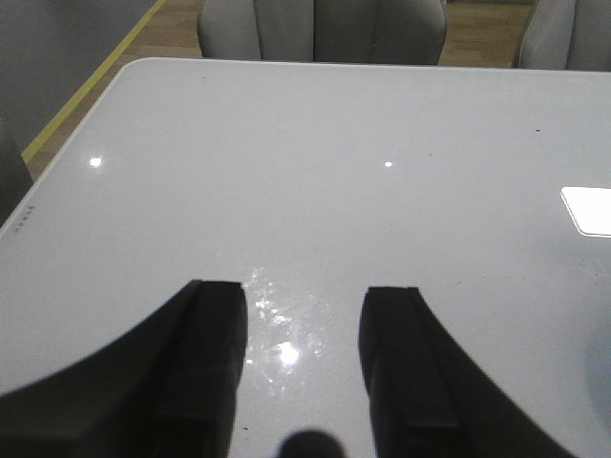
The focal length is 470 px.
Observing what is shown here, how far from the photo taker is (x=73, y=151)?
599 millimetres

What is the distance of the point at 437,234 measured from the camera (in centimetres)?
49.1

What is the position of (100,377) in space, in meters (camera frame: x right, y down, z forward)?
(-0.031, 0.026, 0.072)

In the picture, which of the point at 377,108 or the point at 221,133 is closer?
the point at 221,133

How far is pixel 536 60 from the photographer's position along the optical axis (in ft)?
2.738

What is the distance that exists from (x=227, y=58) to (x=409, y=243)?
60.4cm

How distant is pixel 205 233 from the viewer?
1.618ft

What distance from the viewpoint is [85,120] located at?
0.652 metres

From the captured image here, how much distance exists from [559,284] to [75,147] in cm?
57.8

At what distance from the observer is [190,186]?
549mm

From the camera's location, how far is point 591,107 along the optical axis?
67.7 centimetres

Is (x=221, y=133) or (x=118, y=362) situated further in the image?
(x=221, y=133)

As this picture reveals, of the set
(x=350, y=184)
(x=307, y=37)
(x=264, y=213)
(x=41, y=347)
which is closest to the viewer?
(x=41, y=347)

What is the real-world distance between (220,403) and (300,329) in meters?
0.336

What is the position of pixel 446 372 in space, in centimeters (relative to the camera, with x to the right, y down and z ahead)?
(2.5, 2.9, 8.3)

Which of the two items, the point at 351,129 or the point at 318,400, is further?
the point at 351,129

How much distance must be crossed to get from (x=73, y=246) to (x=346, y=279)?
0.911 ft

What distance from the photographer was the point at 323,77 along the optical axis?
0.747 m

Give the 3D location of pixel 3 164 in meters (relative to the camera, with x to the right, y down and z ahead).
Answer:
(-0.422, -0.060, 0.658)

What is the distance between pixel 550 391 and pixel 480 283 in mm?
108

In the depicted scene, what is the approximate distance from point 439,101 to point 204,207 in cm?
38.4

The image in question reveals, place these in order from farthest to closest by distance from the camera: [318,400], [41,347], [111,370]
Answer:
[41,347] → [318,400] → [111,370]

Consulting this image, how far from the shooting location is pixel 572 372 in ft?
1.240
